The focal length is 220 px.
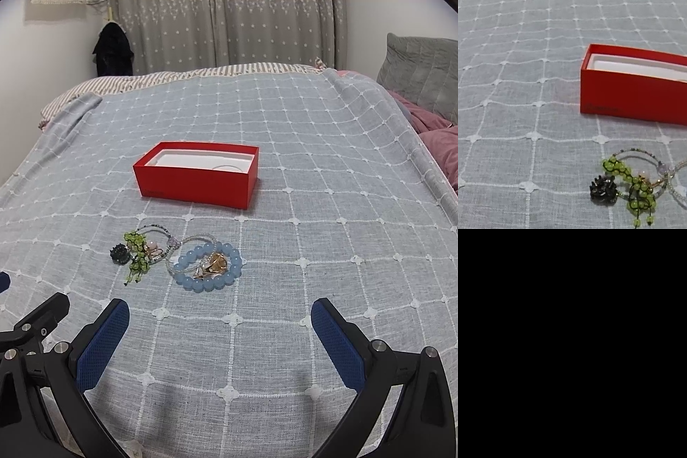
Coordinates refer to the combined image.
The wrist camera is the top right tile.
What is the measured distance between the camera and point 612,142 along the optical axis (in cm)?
27.6

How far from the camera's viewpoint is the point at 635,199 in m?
0.211

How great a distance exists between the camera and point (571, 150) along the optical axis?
0.878 ft

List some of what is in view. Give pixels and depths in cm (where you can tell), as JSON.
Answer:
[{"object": "grey-blue checked bedspread", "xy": [468, 108], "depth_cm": 34.2}, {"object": "open red box", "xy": [653, 97], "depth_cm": 29.0}, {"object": "green bead strand", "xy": [633, 192]}]

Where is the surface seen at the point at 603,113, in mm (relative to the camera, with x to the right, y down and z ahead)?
(37, -1, 315)

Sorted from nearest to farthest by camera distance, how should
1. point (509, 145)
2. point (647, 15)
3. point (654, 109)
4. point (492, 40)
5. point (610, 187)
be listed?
point (610, 187)
point (509, 145)
point (654, 109)
point (492, 40)
point (647, 15)

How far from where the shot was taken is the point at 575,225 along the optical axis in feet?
0.637

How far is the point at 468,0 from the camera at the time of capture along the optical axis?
789 millimetres

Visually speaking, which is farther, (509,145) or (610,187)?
(509,145)

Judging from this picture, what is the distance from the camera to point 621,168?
0.233 meters

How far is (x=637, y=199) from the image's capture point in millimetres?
209

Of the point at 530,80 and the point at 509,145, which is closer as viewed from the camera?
the point at 509,145

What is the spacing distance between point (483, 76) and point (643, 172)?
309 mm

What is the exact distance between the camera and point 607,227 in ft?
0.629

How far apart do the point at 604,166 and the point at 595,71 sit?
0.359ft

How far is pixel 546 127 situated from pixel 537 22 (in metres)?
0.470

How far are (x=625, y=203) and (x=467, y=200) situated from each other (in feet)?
0.465

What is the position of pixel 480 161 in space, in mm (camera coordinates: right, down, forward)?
(-94, 46, 253)
